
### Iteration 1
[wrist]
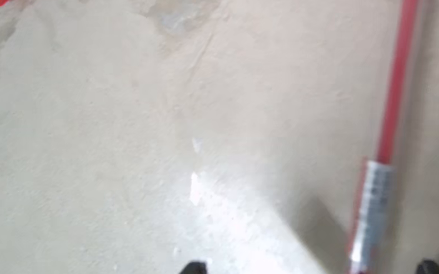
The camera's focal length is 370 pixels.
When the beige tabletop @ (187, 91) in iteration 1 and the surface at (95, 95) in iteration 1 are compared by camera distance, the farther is the surface at (95, 95) in iteration 1.
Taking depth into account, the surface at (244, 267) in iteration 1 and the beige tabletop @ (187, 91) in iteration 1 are 2.3 inches apart.

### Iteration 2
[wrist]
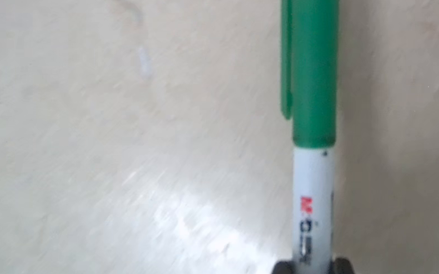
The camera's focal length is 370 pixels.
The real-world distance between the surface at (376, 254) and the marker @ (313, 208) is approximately 1.3 inches.
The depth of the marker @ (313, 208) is 3.6 inches.
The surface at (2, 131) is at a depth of 6.2 inches.
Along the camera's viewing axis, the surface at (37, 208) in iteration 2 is 6.2 inches out.
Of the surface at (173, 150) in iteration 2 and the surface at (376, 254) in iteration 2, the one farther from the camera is the surface at (173, 150) in iteration 2.
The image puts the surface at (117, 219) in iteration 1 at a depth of 6.4 inches.
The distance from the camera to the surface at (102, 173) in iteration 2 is 5.6 inches.
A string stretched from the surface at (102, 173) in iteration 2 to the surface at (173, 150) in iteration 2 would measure 1.1 inches.
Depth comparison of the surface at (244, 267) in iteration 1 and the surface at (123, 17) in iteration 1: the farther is the surface at (123, 17) in iteration 1.
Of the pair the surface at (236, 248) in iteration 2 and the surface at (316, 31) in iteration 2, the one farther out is the surface at (236, 248) in iteration 2.
